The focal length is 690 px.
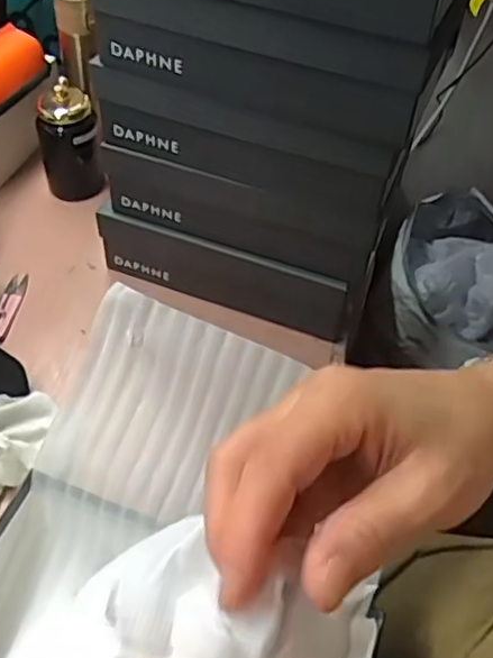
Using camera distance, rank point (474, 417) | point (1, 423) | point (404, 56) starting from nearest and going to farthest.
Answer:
point (474, 417)
point (404, 56)
point (1, 423)

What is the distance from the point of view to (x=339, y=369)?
250mm

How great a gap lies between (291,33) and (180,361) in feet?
0.882

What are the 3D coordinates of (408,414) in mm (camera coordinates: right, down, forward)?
(56, 29, 249)

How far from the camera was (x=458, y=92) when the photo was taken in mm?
968

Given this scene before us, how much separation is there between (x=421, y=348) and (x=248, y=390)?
478mm

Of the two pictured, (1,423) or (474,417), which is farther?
(1,423)

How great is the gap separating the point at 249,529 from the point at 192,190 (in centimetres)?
51.8

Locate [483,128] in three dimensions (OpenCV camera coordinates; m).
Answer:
(0.379, -0.320, 1.075)

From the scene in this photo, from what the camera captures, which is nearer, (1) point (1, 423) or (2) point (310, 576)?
(2) point (310, 576)

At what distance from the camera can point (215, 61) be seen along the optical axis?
21.89 inches

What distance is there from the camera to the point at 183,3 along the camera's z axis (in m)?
0.523

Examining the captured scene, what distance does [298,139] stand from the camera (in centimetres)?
58.7

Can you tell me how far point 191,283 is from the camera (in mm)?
809

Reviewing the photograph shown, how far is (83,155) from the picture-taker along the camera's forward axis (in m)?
0.911

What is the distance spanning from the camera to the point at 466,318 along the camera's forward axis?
3.069ft

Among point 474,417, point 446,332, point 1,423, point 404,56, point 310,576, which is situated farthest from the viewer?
point 446,332

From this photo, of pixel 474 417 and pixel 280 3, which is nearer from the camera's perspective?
pixel 474 417

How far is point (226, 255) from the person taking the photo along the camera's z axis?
752 mm

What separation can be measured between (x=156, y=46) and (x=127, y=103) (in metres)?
0.078

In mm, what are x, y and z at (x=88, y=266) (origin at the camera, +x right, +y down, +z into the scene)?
(-193, -77, 837)

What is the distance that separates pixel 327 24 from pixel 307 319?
1.194 feet

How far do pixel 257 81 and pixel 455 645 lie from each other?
17.97 inches
